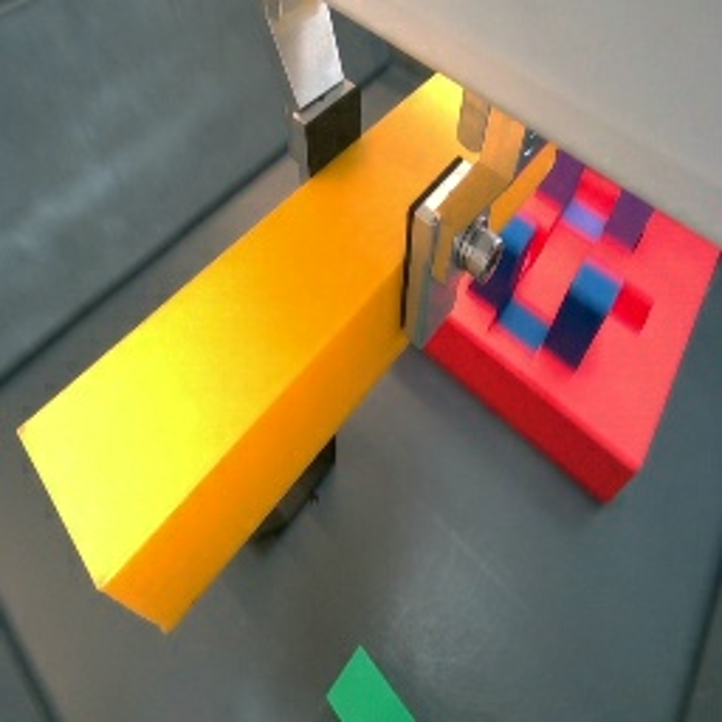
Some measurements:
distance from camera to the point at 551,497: 364 millimetres
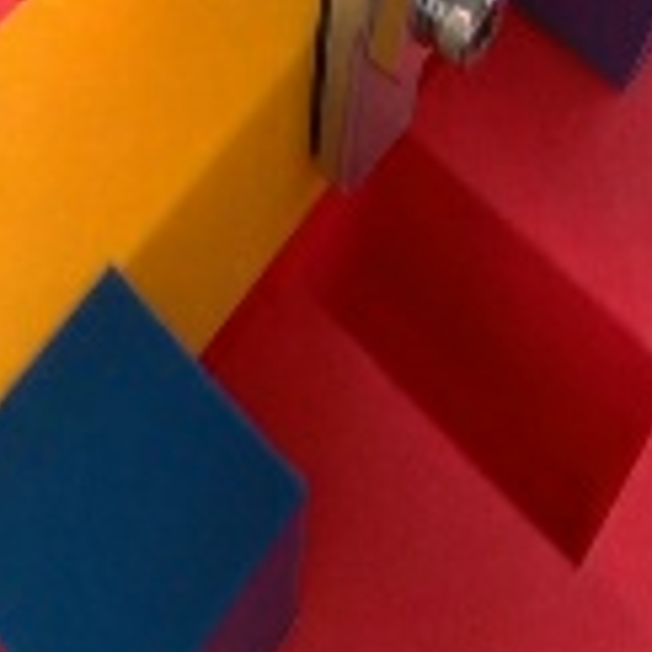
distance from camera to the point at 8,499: 87 millimetres
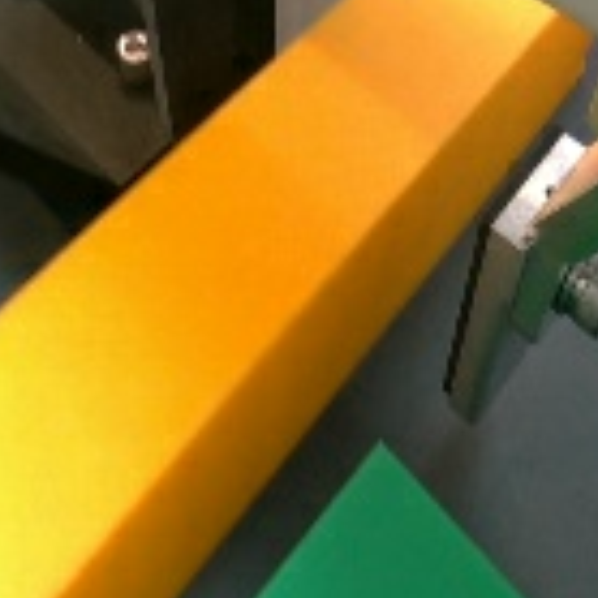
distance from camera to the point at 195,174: 127 millimetres
